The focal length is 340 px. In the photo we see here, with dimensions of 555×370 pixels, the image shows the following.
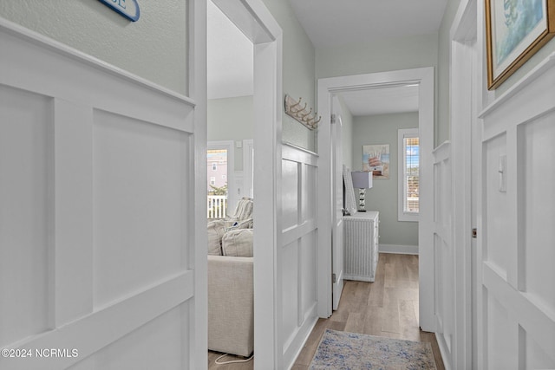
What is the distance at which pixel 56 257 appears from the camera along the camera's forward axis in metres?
0.66

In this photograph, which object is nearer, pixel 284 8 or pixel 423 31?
pixel 284 8

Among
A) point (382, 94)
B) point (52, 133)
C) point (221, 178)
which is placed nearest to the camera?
point (52, 133)

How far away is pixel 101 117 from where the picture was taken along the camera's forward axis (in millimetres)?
772

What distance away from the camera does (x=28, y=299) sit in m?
0.62

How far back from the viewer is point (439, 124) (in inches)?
104

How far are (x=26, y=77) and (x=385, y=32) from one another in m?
2.76

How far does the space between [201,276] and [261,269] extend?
863 mm

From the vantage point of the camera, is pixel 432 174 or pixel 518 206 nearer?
pixel 518 206

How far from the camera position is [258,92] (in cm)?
200

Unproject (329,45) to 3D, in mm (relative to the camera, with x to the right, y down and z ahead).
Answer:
(458, -1240, 3012)

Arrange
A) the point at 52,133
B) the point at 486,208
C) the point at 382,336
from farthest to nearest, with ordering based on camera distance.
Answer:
the point at 382,336 → the point at 486,208 → the point at 52,133

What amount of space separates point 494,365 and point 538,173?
0.80 m

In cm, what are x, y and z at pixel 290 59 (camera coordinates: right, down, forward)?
(9, -87, 236)

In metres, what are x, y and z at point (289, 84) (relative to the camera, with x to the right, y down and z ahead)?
(0.08, -0.68, 2.29)

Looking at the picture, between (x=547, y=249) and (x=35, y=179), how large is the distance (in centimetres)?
117

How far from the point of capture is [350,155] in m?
6.06

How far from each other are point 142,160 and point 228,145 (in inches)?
197

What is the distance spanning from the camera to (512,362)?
108 cm

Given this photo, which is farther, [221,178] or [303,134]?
[221,178]

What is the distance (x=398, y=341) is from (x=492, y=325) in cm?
142

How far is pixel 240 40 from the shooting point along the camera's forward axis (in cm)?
331

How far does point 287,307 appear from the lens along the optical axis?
2256mm
